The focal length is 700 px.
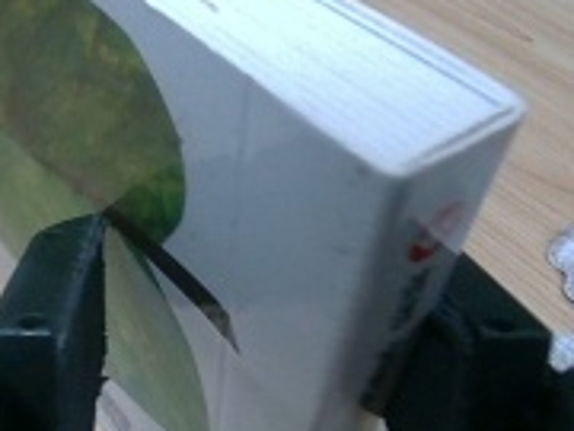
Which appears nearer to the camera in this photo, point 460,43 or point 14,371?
point 14,371

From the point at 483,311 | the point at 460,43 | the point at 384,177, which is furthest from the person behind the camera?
the point at 460,43

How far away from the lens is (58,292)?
7.4cm

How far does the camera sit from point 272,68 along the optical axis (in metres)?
0.064

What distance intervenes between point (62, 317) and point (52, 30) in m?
0.040

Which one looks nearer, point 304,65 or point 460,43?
point 304,65

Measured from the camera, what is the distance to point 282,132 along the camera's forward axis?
6.3 centimetres

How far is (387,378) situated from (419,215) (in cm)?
2.7

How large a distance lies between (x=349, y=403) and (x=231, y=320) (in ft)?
0.053

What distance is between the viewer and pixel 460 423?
77 millimetres

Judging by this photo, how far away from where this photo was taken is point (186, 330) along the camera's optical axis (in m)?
0.091

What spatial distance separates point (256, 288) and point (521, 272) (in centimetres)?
16.3

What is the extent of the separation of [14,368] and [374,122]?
1.65 inches

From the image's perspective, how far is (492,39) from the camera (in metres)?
0.315

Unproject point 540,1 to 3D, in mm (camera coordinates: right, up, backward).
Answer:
(112, 97, -343)

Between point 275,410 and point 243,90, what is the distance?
0.130 feet

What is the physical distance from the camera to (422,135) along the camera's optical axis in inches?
2.38

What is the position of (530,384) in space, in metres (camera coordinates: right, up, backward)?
(0.025, -0.018, -0.077)

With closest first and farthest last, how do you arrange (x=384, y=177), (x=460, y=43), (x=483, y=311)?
1. (x=384, y=177)
2. (x=483, y=311)
3. (x=460, y=43)

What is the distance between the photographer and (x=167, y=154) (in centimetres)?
7.7

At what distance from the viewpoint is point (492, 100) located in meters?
0.065

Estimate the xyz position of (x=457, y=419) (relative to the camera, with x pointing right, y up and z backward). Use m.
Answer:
(0.018, -0.022, -0.077)

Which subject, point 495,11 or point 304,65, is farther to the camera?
point 495,11
